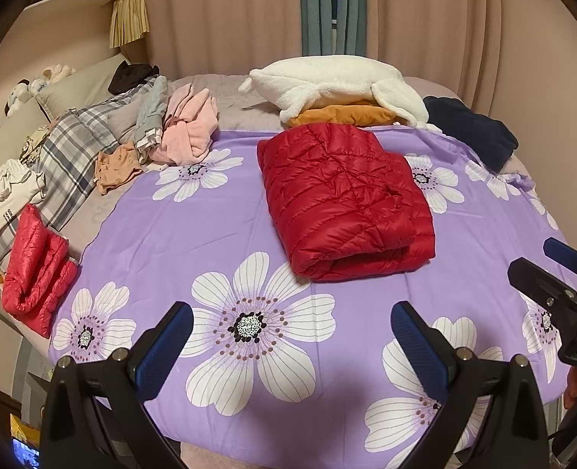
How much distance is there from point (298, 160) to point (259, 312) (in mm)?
233

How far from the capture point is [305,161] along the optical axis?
1.146 ft

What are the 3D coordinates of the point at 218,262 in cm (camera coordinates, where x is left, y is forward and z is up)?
(11.8, 38.1, -4.7)

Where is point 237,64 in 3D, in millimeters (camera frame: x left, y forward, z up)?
(311, 1119, 1016)

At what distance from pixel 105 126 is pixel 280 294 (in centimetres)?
96.6

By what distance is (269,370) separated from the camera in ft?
0.85

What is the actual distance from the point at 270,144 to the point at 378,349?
0.37 m

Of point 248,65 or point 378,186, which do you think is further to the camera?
point 248,65

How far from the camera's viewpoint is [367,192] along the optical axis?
30.6 centimetres

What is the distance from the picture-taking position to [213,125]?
0.63 m

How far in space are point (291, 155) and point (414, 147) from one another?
422mm

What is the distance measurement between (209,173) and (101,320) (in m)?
0.43

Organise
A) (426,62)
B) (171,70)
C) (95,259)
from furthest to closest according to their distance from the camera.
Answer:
(171,70), (426,62), (95,259)

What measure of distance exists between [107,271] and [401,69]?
157.0cm

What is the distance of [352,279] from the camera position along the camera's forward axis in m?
0.34

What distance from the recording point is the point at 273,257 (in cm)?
38.2

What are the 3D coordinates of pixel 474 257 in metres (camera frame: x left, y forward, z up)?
(-0.353, 0.345, -0.043)

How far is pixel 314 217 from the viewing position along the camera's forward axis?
29.9cm

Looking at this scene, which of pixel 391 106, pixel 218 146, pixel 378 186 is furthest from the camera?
pixel 218 146

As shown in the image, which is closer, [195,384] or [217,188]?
[195,384]

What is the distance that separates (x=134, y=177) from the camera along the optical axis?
0.61m

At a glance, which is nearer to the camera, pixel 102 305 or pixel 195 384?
pixel 195 384

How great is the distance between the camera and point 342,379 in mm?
246
